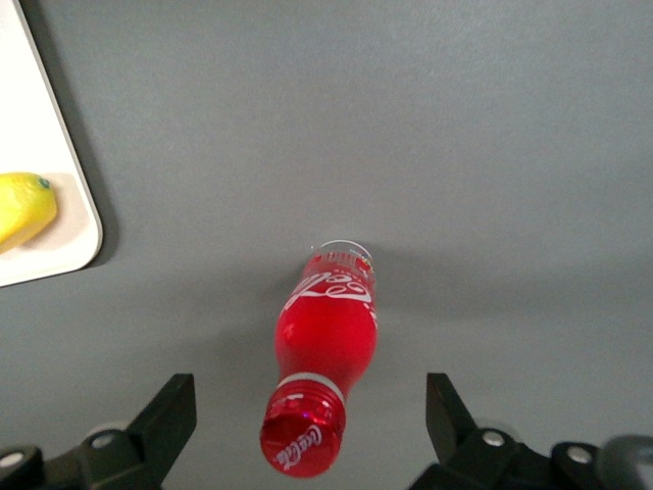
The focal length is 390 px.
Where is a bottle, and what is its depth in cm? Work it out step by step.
Location: (324, 337)
Edge pixels: (275, 351), (367, 366)
Apparent span = √((367 - 275)² + (366 - 351)²) = 93 px
True span ≈ 4.0 cm
Distance = focal length × true span / apparent span = 390 × 4.0 / 93 = 16.8 cm
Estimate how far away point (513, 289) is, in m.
0.297
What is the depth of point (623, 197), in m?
0.277
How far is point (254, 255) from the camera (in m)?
0.302
